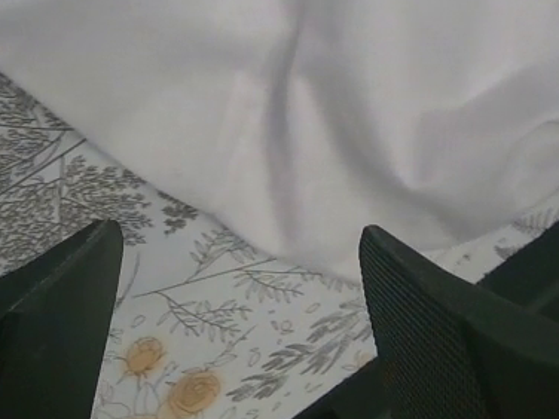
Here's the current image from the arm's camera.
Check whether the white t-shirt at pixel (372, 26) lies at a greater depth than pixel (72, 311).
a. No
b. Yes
b
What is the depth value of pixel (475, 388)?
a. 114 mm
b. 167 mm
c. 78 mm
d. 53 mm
c
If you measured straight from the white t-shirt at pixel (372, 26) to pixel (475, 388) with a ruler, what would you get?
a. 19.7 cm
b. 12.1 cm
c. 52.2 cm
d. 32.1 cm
a
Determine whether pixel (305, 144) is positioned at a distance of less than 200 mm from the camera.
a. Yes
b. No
b
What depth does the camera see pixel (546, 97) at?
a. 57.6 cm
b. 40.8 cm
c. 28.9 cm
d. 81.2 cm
c
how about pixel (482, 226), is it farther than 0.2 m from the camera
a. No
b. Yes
b
